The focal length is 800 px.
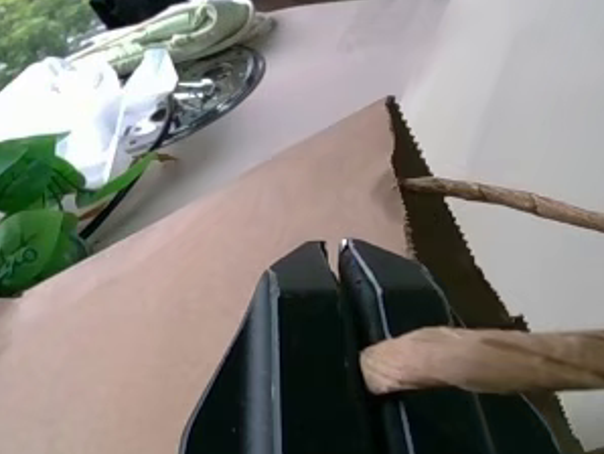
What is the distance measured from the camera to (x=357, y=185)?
150 millimetres

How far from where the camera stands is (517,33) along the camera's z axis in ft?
1.780

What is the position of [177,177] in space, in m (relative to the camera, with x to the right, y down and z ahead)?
(-0.082, -0.032, 0.520)

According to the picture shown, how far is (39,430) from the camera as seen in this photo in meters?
0.169

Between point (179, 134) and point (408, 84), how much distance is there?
165 mm

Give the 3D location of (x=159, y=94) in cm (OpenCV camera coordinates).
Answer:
(-10.2, -9.4, 56.8)

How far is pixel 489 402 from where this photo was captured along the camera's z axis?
0.064 m

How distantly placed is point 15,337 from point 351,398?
16.4cm

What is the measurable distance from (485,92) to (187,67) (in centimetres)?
29.6

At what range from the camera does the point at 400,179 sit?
0.146 meters

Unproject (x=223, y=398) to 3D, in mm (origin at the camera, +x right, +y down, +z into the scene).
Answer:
(-7, 14, 66)

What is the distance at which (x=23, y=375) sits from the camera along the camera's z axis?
190 mm

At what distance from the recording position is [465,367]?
0.064 meters

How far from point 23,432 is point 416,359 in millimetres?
132

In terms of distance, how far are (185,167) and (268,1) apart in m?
0.447

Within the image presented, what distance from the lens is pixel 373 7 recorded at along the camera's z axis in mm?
698

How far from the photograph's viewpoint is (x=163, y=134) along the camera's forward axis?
548 millimetres
